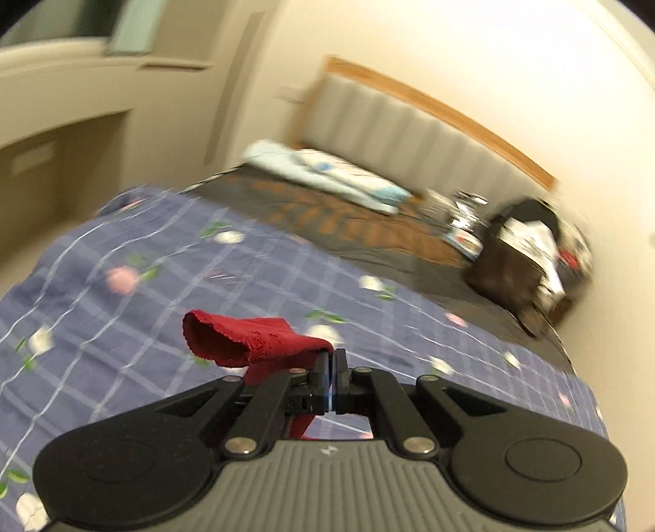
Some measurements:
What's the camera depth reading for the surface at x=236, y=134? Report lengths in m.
The photo places the surface at x=236, y=134 at a depth of 1.78 m.

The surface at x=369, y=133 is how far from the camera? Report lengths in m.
The estimated depth of the surface at x=369, y=133 from the camera is 1.41 m.

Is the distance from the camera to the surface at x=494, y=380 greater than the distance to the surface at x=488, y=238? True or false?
false

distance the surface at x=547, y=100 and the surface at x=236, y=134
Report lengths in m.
Measured in 3D, the distance from the surface at x=547, y=100 to the surface at x=236, y=134 is 2.02 m.

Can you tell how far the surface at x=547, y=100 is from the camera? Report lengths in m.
The distance from the camera to the surface at x=547, y=100 is 1.22 m.

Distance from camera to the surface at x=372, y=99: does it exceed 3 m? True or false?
false

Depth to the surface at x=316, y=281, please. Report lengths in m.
From the lens, the surface at x=316, y=281 is about 0.57 m away.

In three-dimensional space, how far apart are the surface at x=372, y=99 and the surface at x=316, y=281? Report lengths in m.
Measured in 3D, the distance from the surface at x=372, y=99 to the surface at x=316, y=281 is 1.22 m.

